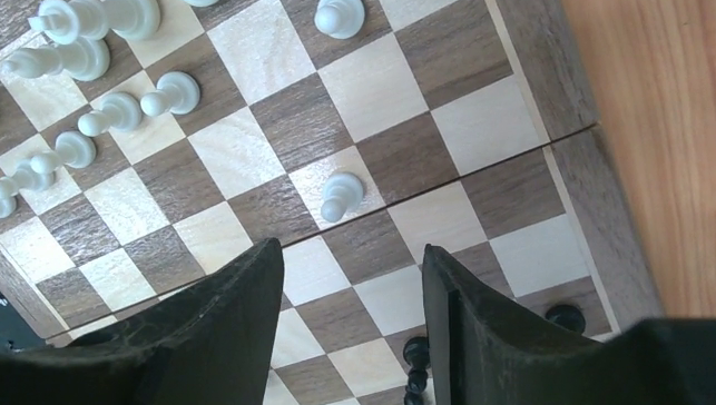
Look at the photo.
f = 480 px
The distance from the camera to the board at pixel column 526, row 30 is 15 cm.
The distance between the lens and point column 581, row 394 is 5 cm.
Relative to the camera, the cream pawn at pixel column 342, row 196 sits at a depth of 19 cm.
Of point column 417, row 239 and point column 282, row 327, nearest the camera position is point column 417, row 239.
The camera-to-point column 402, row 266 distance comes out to 20 cm.
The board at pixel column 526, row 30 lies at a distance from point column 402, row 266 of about 10 cm.
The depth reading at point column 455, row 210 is 18 cm.
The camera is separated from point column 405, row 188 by 18 cm.
